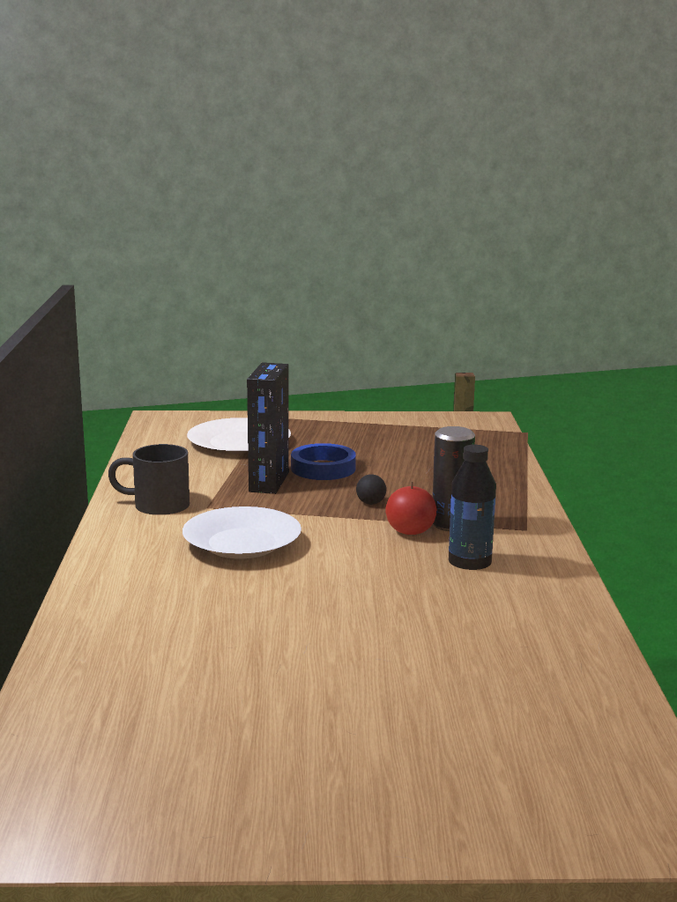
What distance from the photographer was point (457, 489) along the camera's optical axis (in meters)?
1.429

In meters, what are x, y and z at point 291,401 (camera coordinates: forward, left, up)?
(4.884, 0.197, 0.208)

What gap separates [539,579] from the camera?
142.9 centimetres

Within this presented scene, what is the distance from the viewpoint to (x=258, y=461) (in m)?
1.673

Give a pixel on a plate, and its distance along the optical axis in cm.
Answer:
(241, 531), 154.7 cm

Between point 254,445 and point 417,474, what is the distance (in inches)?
10.42

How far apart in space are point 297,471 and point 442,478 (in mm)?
293

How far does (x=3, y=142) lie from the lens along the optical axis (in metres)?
4.309

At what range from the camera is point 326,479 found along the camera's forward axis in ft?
5.712

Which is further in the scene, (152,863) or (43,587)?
(43,587)

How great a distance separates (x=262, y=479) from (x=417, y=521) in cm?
27.1

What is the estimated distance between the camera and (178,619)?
1.319 meters

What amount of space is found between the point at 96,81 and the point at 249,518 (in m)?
3.228

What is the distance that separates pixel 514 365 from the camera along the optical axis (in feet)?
17.214

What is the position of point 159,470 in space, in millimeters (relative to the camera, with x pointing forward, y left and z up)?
(1586, 244, -27)

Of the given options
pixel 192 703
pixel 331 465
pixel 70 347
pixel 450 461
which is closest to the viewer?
pixel 192 703

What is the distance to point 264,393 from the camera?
163.7cm

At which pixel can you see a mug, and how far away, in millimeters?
[157,478], 1590 millimeters

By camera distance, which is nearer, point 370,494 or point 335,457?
point 370,494
